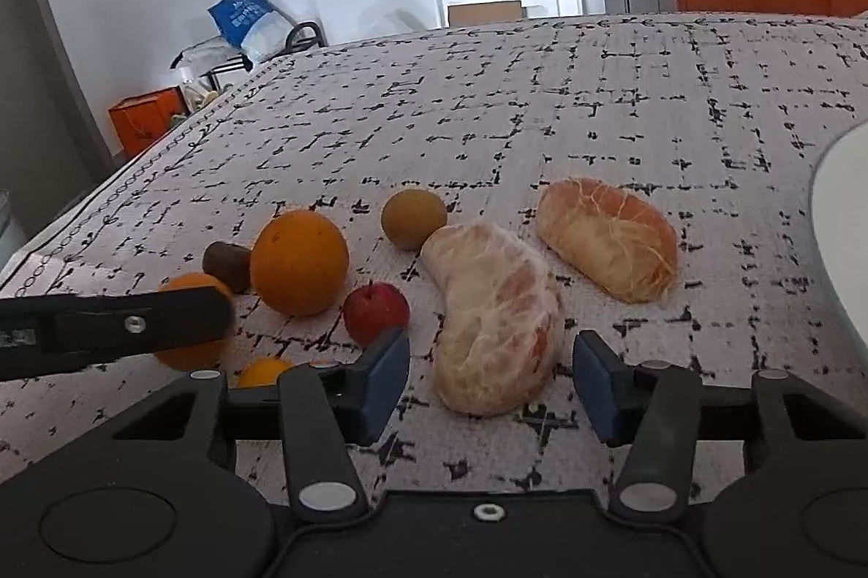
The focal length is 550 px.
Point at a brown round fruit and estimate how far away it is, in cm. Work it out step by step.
Pixel: (414, 213)
Endpoints: (389, 239), (435, 194)
Span in pixels = sqrt((435 - 389)^2 + (239 - 194)^2) = 64 px
Physical span: about 2.7 cm
Depth = focal length * physical span / span in pixels = 550 * 2.7 / 64 = 23.2 cm
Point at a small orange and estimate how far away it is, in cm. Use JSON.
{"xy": [300, 252], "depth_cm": 19.5}
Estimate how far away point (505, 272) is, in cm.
18.5
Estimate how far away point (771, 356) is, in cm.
15.3
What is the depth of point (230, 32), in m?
1.68
